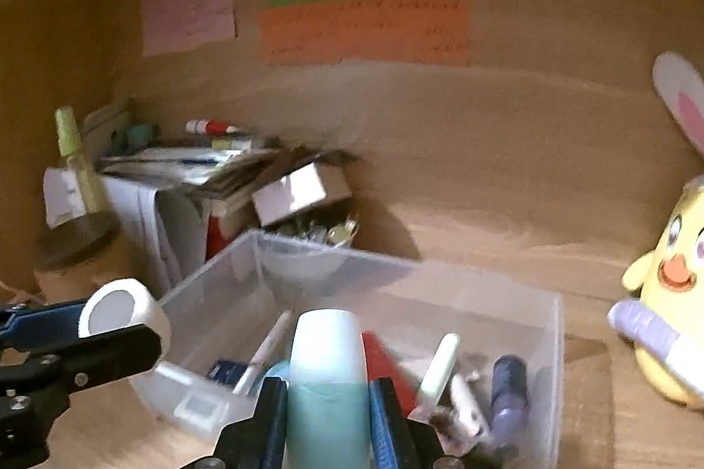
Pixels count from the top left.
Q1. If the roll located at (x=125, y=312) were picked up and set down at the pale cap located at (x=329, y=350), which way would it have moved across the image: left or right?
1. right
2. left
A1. 1.

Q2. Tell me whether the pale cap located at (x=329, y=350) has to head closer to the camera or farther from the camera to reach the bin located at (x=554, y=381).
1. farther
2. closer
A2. 1.

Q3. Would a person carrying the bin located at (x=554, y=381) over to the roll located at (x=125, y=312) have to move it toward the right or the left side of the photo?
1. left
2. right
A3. 1.

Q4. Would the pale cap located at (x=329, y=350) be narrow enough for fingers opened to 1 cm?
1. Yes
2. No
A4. 2.

